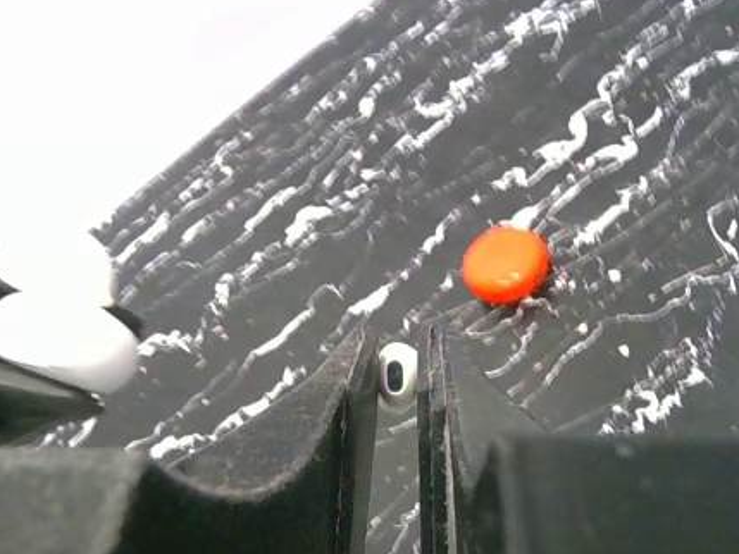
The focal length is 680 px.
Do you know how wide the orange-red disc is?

Approximately 4.9 cm.

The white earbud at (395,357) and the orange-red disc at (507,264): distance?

Approximately 23.6 cm.

